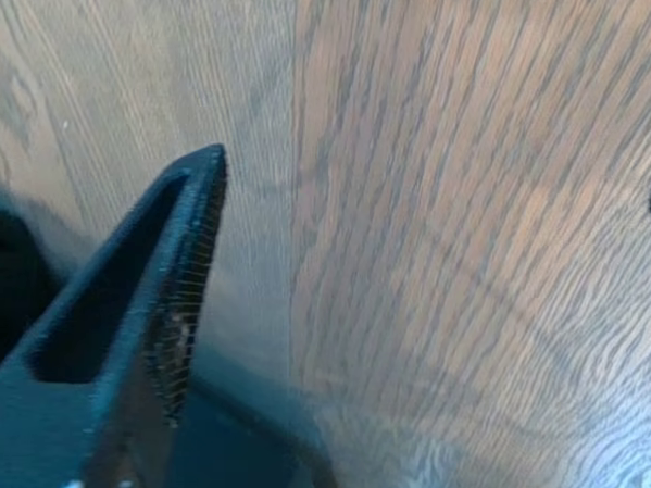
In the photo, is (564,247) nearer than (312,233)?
Yes

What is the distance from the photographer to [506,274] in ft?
1.019

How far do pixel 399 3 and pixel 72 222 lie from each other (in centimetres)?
28.0

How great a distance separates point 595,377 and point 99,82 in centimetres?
27.8

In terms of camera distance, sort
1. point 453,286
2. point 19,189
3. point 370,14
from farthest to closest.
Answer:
point 19,189
point 453,286
point 370,14

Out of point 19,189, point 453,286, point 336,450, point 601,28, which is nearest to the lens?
point 601,28

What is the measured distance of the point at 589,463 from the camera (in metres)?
0.421

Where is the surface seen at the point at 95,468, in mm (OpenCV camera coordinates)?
(-24, 23, 76)

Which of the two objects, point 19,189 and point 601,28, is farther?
point 19,189

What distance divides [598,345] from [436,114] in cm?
14.8

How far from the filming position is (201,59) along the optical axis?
0.283m

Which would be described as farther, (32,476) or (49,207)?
(49,207)

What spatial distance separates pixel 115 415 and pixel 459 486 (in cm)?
47.8

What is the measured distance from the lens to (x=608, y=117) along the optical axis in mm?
226

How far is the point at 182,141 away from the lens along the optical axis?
1.079ft

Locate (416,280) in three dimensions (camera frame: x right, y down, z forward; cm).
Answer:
(4.5, 1.8, 34.1)

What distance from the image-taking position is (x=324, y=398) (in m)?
0.489

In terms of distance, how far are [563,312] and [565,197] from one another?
0.076 meters

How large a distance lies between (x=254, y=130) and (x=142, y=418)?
0.742ft

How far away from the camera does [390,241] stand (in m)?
0.327

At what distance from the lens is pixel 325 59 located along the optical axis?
0.844 ft

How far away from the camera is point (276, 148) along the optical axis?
307 mm

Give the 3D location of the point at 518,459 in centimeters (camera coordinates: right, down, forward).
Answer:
(12.5, 13.9, 45.0)
